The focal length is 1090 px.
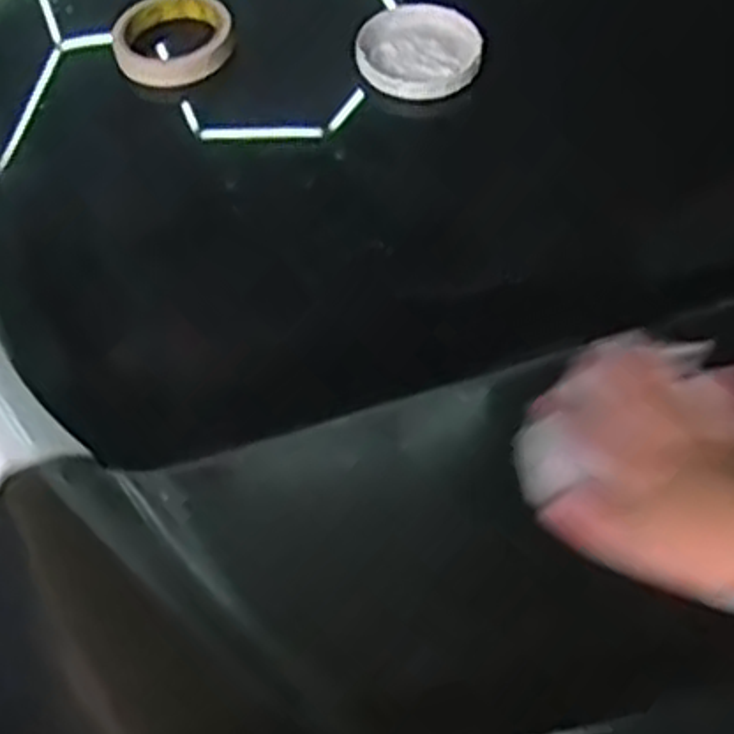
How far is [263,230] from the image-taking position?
0.756 metres

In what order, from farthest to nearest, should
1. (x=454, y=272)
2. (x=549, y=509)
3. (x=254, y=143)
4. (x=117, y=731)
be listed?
(x=254, y=143)
(x=454, y=272)
(x=549, y=509)
(x=117, y=731)

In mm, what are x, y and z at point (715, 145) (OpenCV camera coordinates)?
(479, -304, 1486)

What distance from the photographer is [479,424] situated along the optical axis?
25.39 inches

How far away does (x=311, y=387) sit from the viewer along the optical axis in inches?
30.21

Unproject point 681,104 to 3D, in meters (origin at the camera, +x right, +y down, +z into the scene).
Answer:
(0.424, -0.353, 1.456)

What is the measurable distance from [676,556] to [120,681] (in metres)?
0.280

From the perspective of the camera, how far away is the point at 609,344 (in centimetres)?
64.6

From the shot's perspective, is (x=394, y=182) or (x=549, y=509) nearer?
(x=549, y=509)

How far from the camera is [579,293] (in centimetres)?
194.2

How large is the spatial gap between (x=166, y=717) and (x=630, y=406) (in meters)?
0.301

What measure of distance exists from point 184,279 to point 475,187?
4.138 ft

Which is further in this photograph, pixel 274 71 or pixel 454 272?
pixel 274 71

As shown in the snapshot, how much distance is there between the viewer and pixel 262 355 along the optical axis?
769 mm

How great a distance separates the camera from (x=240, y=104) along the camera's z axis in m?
1.841

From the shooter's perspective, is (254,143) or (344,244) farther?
(254,143)

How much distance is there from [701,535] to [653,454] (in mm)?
57

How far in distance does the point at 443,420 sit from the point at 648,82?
99.9 cm

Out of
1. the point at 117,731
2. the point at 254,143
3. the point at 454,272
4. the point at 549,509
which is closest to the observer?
the point at 117,731

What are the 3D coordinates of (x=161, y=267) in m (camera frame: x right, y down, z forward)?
(-0.144, -0.070, 0.767)

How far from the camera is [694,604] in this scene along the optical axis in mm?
536

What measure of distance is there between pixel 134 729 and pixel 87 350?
0.317 meters

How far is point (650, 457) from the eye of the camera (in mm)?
575
